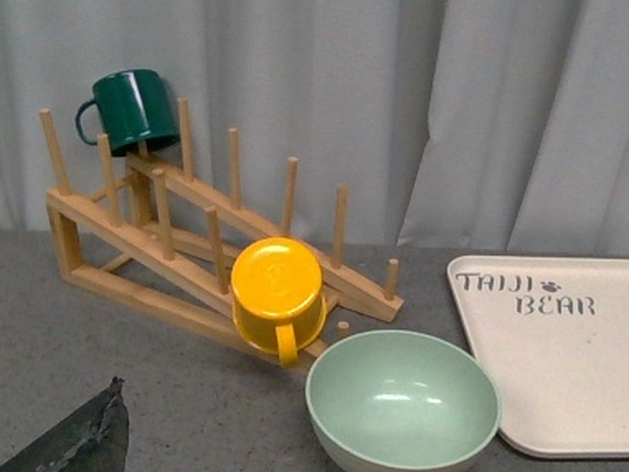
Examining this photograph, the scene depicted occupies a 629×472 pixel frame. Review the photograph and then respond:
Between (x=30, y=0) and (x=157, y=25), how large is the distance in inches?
4.56

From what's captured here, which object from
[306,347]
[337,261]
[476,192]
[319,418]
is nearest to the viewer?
[319,418]

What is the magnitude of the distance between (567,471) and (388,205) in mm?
349

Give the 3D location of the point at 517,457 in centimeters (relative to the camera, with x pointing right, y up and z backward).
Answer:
(15.3, -16.7, -47.7)

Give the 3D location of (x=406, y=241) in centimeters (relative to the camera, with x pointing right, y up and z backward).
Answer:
(10.5, -0.7, -74.7)

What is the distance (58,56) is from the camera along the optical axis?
659mm

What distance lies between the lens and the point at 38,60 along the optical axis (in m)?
0.660

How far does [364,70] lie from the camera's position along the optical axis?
0.647 m

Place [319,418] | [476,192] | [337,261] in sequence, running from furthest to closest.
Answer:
[476,192] > [337,261] > [319,418]

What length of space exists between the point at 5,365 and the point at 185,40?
33.9 cm

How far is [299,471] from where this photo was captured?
0.459 meters

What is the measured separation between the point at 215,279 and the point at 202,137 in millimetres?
182

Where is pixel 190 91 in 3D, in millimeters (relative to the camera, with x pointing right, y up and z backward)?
(-122, 142, -672)

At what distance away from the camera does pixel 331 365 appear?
0.486 metres

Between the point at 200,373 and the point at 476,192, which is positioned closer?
the point at 200,373

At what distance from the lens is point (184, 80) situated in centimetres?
66.8

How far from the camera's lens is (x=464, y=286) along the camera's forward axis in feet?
2.234

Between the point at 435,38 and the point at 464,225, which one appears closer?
the point at 435,38

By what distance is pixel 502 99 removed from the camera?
2.212 feet

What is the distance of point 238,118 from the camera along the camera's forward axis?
68.7 centimetres

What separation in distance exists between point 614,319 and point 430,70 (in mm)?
308

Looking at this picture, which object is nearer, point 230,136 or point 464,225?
point 230,136

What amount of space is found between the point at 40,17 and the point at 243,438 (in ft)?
1.441
